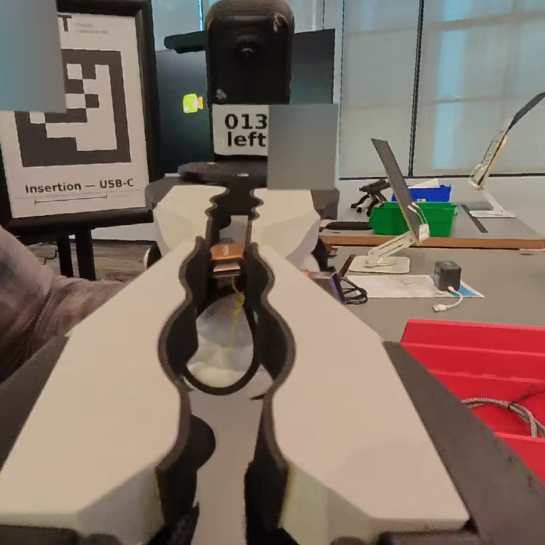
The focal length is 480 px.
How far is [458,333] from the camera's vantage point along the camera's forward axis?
48.9cm

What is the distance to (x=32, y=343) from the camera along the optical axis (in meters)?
0.402

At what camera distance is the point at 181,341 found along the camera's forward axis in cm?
10.1

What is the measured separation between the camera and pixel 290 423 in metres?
0.076

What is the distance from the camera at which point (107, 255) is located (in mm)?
4692

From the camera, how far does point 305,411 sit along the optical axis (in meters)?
0.079

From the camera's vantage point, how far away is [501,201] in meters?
4.871

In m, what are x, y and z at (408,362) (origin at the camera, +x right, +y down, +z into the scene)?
(0.024, 0.017, 0.092)

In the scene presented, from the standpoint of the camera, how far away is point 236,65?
9.94 inches

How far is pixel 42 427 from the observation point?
0.070 m
